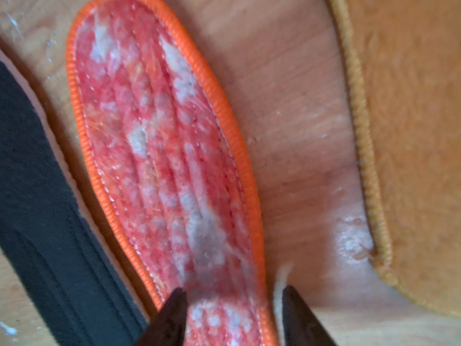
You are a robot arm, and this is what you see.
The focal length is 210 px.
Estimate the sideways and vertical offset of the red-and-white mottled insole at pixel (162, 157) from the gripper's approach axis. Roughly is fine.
It's 0.03m to the left and 0.06m up.

